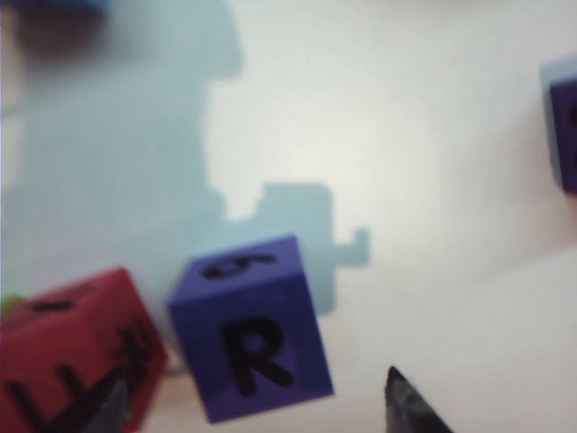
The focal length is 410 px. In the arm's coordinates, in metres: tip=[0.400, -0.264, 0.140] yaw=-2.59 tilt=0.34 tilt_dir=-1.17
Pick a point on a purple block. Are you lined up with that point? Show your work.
Purple block: pixel (241, 306)
Spot straight below the gripper: (262, 300)
Offset right in the picture ≈ -0.007 m
Offset up in the picture ≈ -0.002 m
Picture right, in the arm's axes = (cos(yaw), sin(yaw)) = (cos(-2.59), sin(-2.59)) = (-0.852, -0.524)
Picture up, in the arm's axes = (-sin(yaw), cos(yaw)) = (0.524, -0.852)
Move = offset right × picture right + offset up × picture up = -0.007 × (-0.852, -0.524) + (-0.002) × (0.524, -0.852) = (0.005, 0.005) m
New position = tip + move = (0.400, -0.264) + (0.005, 0.005) = (0.405, -0.259) m
Distance to move = √(0.005² + 0.005²) = 0.007 m
Lined up (within 0.02 m)? 0.007 < 0.02, so yes
